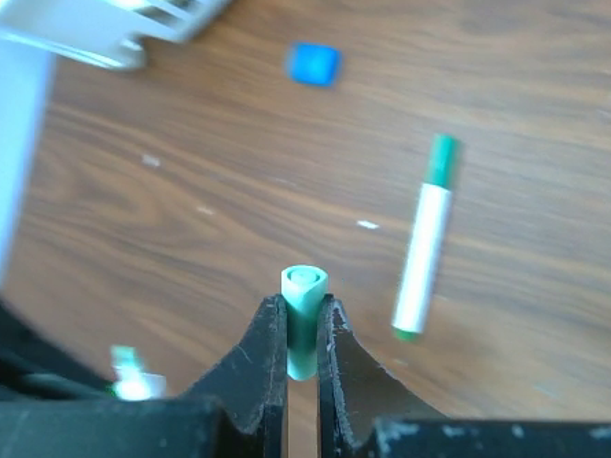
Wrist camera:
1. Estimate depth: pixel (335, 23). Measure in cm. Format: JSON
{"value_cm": 38.2}
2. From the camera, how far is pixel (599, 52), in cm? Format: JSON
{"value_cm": 27.9}
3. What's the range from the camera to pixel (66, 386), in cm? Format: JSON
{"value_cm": 21.0}
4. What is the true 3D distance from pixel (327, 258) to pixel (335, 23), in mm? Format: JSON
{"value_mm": 165}
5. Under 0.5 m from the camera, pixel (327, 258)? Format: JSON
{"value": true}
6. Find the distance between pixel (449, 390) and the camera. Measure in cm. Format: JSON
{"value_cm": 30.5}
